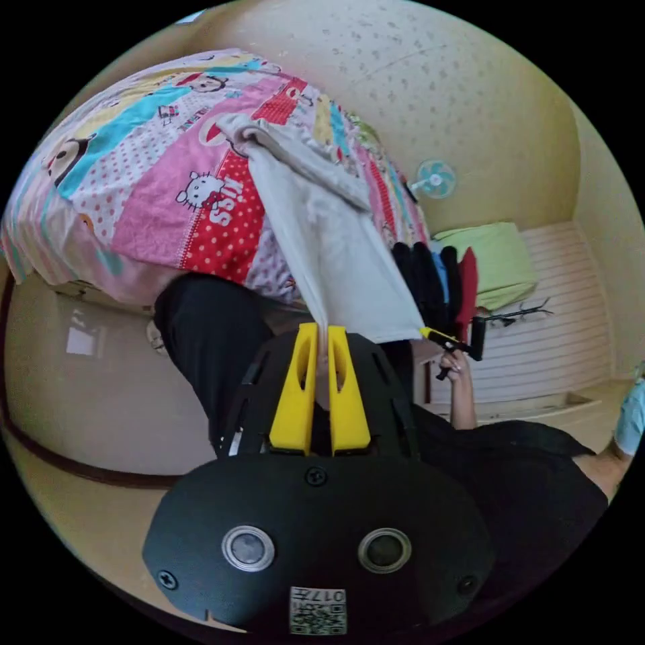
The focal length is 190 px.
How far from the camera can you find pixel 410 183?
1284mm

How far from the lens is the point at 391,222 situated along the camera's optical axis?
766 millimetres

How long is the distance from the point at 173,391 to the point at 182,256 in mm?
703

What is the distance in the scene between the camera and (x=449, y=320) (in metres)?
0.599

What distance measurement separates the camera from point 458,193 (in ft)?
4.349

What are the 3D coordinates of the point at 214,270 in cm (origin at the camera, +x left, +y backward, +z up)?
(16.3, -24.4, 8.6)

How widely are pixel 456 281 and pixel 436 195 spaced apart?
1.246m

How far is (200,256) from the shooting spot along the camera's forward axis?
8.87 inches

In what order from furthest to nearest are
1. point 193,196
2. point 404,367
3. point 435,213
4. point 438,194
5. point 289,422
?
point 435,213
point 438,194
point 404,367
point 193,196
point 289,422

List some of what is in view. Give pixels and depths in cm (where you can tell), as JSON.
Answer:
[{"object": "patchwork bedspread", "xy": [161, 168]}, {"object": "white long sleeve shirt", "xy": [323, 229]}, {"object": "small fan", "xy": [434, 177], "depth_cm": 108.0}, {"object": "green cushion", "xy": [500, 260]}]

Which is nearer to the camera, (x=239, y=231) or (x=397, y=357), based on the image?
(x=239, y=231)

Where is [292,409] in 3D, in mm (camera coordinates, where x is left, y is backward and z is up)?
(13, -72, -32)

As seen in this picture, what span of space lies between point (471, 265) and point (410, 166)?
133.3 cm

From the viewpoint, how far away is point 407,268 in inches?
26.98

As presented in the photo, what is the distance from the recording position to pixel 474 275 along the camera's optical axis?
0.583 m

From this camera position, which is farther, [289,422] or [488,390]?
[488,390]

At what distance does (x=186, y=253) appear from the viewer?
21.1 cm

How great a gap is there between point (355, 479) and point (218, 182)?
1.264 ft
